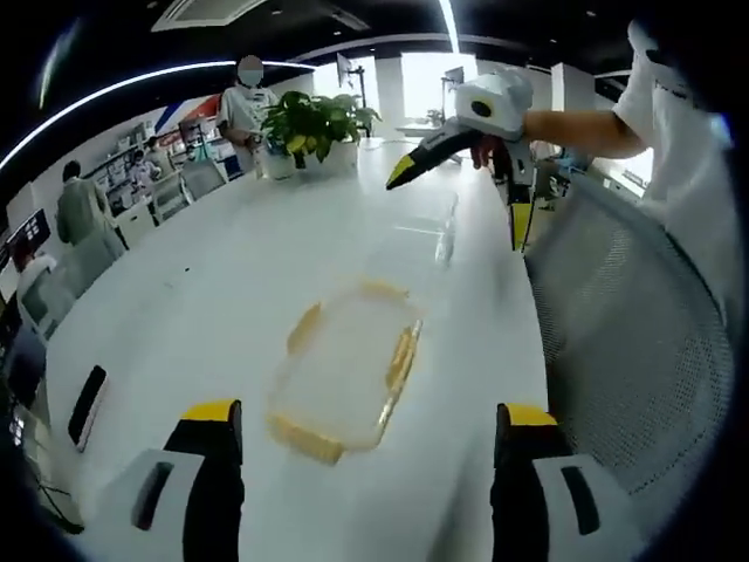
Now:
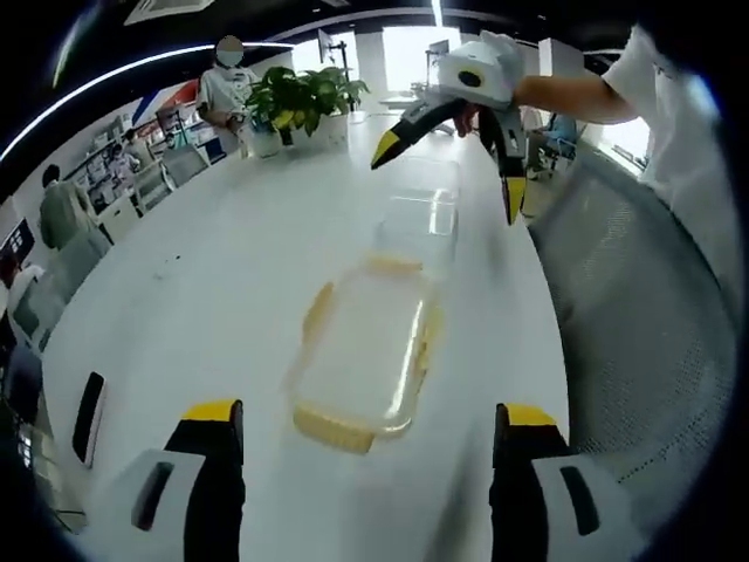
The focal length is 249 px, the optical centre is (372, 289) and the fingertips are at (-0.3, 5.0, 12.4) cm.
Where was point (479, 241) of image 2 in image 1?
[471, 270]
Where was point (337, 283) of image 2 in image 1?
[325, 305]
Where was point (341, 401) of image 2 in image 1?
[319, 413]
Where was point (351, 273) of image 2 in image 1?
[342, 296]
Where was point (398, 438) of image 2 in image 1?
[369, 452]
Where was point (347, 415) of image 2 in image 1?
[324, 427]
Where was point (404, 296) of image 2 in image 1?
[388, 320]
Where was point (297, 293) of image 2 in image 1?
[290, 311]
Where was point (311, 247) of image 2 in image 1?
[310, 269]
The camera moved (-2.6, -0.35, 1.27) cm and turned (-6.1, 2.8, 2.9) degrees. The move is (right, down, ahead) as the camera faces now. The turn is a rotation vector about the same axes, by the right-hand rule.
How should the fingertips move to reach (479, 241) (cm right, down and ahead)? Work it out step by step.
Match in image 1: (471, 270)
Lens distortion: too large to triangulate
Depth ≈ 31.6 cm
Right of the camera ≈ 14.8 cm
Down from the camera ≈ -6.6 cm
Offset = (right, down, depth) − fingertips = (14.8, -6.6, 31.6) − (-0.3, 5.0, 12.4) = (15.1, -11.6, 19.2) cm
Between the fingers? no
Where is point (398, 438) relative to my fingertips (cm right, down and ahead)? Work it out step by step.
Match in image 1: (369, 452)
Lens distortion: too large to triangulate
Depth ≈ 16.2 cm
Right of the camera ≈ 2.0 cm
Down from the camera ≈ 11.2 cm
Offset = (right, down, depth) − fingertips = (2.0, 11.2, 16.2) − (-0.3, 5.0, 12.4) = (2.3, 6.2, 3.8) cm
Between the fingers? no
